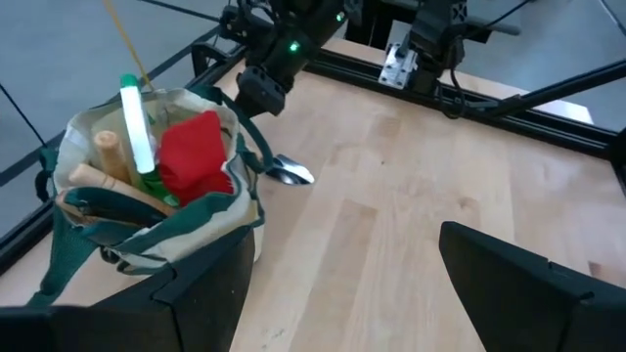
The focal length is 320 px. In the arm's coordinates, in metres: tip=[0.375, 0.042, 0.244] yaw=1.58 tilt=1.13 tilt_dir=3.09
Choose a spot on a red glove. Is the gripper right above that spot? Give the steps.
Red glove: at (192, 148)
Going straight down, the gripper lands: below the picture
Error right in the picture: about -0.104 m
Error up in the picture: about 0.144 m
Picture right, in the arm's axes = (cos(yaw), sin(yaw)) = (cos(1.58), sin(1.58)) = (-0.009, 1.000)
Picture up, in the arm's axes = (-sin(yaw), cos(yaw)) = (-1.000, -0.009)
Move = error right * picture right + error up * picture up = -0.104 * (-0.009, 1.000) + 0.144 * (-1.000, -0.009) = (-0.143, -0.105) m
Goal = tip + move = (0.375, 0.042) + (-0.143, -0.105) = (0.232, -0.063) m
Distance to move = sqrt((-0.143)^2 + (-0.105)^2) = 0.177 m
Lined up (within 0.02 m)? 0.177 >= 0.02, so no
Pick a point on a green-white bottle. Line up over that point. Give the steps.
Green-white bottle: at (132, 116)
Going straight down, the gripper lands: below the picture
Error right in the picture: about -0.154 m
Error up in the picture: about 0.156 m
Picture right, in the arm's axes = (cos(yaw), sin(yaw)) = (cos(1.58), sin(1.58)) = (-0.009, 1.000)
Picture up, in the arm's axes = (-sin(yaw), cos(yaw)) = (-1.000, -0.009)
Move = error right * picture right + error up * picture up = -0.154 * (-0.009, 1.000) + 0.156 * (-1.000, -0.009) = (-0.155, -0.155) m
Goal = tip + move = (0.375, 0.042) + (-0.155, -0.155) = (0.220, -0.113) m
Distance to move = sqrt((-0.155)^2 + (-0.155)^2) = 0.219 m
Lined up to begin with (within 0.02 m)? 0.219 >= 0.02, so no
